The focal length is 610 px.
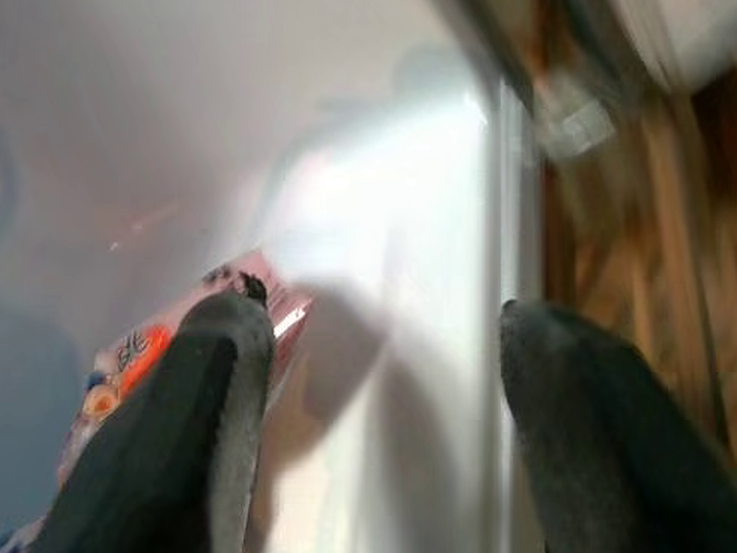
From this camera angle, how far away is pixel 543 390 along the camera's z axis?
0.288ft

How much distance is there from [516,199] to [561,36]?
0.155 feet

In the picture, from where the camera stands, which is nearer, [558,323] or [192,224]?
[558,323]

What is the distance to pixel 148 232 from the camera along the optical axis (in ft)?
0.812

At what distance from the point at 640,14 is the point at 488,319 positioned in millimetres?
91

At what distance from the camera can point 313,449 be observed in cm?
15.2

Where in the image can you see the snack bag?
(132, 351)

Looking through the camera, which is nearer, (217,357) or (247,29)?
(217,357)

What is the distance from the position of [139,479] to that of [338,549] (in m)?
0.086

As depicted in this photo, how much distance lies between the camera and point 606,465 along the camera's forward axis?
0.069 metres

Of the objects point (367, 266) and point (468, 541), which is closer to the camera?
point (468, 541)

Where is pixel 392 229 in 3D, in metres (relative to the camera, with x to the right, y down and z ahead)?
(0.007, -0.013, 0.177)

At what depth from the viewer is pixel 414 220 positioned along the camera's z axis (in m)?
0.173

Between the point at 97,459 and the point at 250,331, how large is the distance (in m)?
0.027

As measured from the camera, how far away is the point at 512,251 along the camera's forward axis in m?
0.158

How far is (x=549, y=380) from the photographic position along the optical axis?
0.279 ft

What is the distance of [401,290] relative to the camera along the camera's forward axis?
0.535 ft

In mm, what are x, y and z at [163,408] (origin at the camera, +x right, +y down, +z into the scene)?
(-23, 15, 66)
